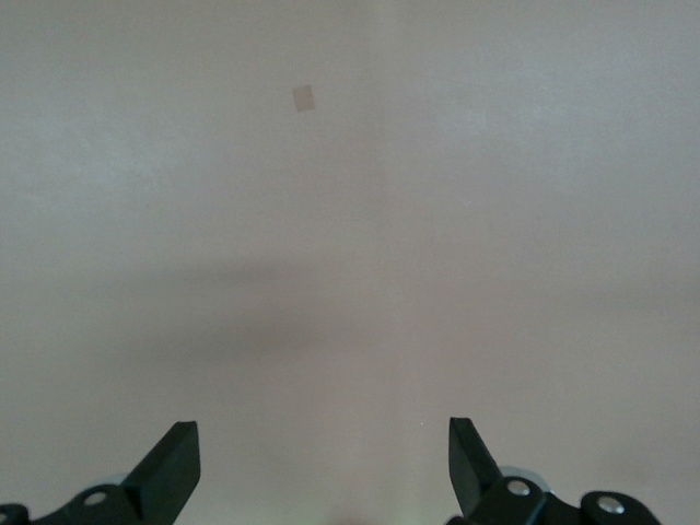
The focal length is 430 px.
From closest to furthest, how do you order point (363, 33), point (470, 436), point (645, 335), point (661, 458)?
point (470, 436)
point (363, 33)
point (645, 335)
point (661, 458)

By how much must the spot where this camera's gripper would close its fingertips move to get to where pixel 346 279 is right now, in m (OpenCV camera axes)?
(0.001, -0.046, 0.408)

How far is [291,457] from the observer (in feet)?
2.09

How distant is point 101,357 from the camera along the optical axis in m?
0.62

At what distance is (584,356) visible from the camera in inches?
22.79

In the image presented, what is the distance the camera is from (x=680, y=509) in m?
0.62

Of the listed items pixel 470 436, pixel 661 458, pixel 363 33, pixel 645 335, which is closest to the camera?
pixel 470 436

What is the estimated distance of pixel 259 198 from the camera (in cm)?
55.4

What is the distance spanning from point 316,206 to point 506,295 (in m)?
0.28

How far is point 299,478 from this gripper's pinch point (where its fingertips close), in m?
0.55

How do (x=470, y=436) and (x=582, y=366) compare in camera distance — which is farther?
(x=582, y=366)

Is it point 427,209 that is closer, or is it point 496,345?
point 427,209

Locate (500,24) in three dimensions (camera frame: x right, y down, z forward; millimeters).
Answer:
(174, -287, 496)

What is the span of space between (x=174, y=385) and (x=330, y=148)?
1.342 feet

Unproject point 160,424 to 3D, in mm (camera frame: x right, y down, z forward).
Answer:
(-292, 238, 635)

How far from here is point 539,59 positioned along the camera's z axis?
1.648 ft

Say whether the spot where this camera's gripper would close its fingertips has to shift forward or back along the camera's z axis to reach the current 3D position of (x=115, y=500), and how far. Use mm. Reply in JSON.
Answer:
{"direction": "back", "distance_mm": 59}

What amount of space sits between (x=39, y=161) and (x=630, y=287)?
31.48 inches

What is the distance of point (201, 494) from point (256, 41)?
66.0cm

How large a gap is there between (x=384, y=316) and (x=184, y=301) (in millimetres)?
279

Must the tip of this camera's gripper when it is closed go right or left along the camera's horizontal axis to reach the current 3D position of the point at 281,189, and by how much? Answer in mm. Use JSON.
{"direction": "left", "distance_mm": 83}

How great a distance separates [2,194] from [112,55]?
24.4 cm

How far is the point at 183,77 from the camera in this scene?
526mm

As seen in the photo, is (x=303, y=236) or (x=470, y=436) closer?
(x=470, y=436)

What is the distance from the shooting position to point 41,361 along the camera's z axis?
2.039ft

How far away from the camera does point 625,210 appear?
534 mm

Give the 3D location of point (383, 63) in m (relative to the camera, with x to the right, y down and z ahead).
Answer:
(0.036, -0.247, 0.512)
